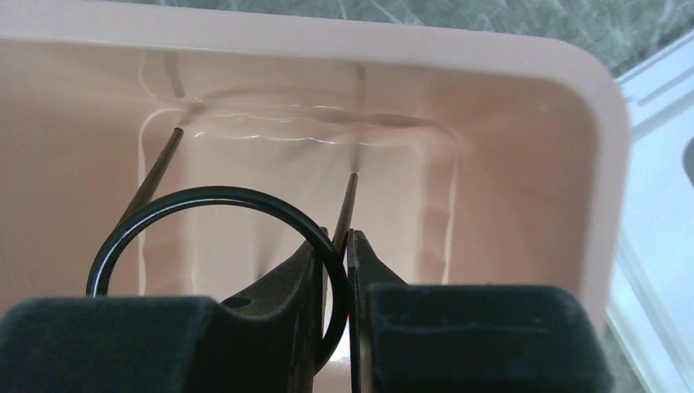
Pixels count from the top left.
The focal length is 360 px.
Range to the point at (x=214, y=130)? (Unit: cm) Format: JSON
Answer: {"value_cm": 23.3}
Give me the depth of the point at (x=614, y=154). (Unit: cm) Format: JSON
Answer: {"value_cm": 10.5}
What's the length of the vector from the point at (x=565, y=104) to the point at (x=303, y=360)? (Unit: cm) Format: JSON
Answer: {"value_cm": 10.5}
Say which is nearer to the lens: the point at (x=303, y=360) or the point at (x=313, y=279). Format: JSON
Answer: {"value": "point at (x=303, y=360)"}
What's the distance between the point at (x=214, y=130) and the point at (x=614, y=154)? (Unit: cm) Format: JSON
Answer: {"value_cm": 21.5}
